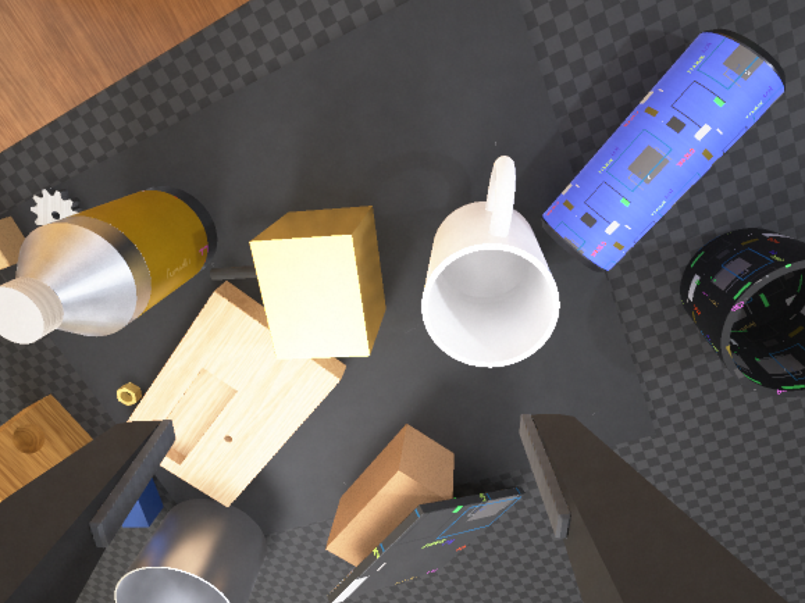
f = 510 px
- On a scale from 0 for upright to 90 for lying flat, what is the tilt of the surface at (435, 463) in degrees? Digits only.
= 0
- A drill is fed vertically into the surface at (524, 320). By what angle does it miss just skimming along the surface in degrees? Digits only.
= 0
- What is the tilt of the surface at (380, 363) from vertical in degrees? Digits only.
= 90
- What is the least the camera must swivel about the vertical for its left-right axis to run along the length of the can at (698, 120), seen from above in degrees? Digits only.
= 55
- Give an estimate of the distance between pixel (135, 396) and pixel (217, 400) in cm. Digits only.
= 7.3
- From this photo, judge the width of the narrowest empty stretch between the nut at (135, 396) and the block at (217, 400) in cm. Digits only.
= 0.4
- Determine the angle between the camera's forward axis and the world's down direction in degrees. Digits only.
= 25
